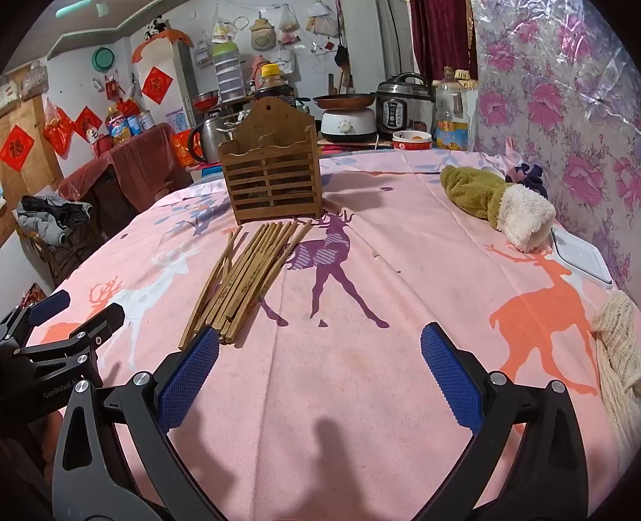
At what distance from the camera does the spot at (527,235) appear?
217 mm

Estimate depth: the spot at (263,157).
332 mm

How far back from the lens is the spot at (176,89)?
1677 mm

